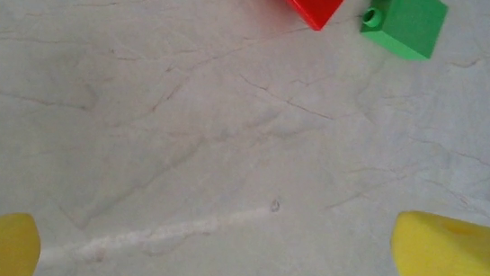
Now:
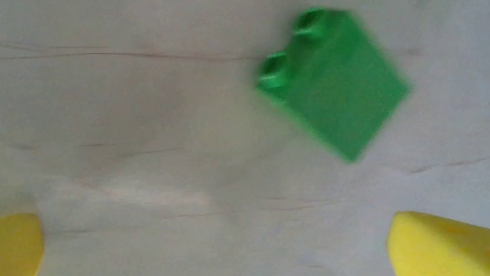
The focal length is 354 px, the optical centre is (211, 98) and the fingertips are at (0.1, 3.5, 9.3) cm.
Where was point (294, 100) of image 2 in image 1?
[386, 30]
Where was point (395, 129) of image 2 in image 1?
[446, 39]
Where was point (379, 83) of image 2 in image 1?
[430, 7]
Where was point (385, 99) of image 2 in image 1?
[435, 19]
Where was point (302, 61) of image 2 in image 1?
[384, 8]
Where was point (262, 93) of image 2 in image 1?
[366, 34]
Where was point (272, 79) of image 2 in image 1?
[371, 22]
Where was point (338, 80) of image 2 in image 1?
[407, 11]
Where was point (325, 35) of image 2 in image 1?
out of view
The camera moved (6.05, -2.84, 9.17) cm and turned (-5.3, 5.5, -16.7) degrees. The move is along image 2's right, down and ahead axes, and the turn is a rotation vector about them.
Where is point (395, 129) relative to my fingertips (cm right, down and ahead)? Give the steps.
Same point in image 1: (446, 39)
Lens distortion: small
With the camera's turn undone = (446, 39) rotated by (5.3, -5.5, 16.7) degrees = (413, 72)
Disparity in y = 72 - 129 = -57 px
Pixels from centre = 72 - 98 = -26 px
Depth = (focal length * move down - pixels from centre * move ahead) / disparity = (354 * (-2.84) - (-26) * 9.17) / (-57) = (-1005.36 - (-238.42)) / (-57) = -766.94 / (-57) = 13.5 cm
Right of the camera = (x - centre x) * depth / focal length = (395 - 211) * 13.5 / 354 = 7.0 cm
Down from the camera = (y - centre y) * depth / focal length = (129 - 98) * 13.5 / 354 = 1.2 cm
Offset = (right, down, depth) - fingertips = (7.0, 1.2, 13.5) - (0.1, 3.5, 9.3) = (6.9, -2.3, 4.2) cm
Between the fingers? no
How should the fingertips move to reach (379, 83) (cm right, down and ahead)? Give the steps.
Same point in image 1: (430, 7)
Lens distortion: small
With the camera's turn undone = (430, 7) rotated by (5.3, -5.5, 16.7) degrees = (410, 38)
Disparity in y = 38 - 83 = -45 px
Pixels from centre = 38 - 98 = -60 px
Depth = (focal length * move down - pixels from centre * move ahead) / disparity = (354 * (-2.84) - (-60) * 9.17) / (-45) = (-1005.36 - (-550.2)) / (-45) = -455.16 / (-45) = 10.1 cm
Right of the camera = (x - centre x) * depth / focal length = (379 - 211) * 10.1 / 354 = 4.8 cm
Down from the camera = (y - centre y) * depth / focal length = (83 - 98) * 10.1 / 354 = -0.4 cm
Offset = (right, down, depth) - fingertips = (4.8, -0.4, 10.1) - (0.1, 3.5, 9.3) = (4.7, -3.9, 0.8) cm
Between the fingers? no
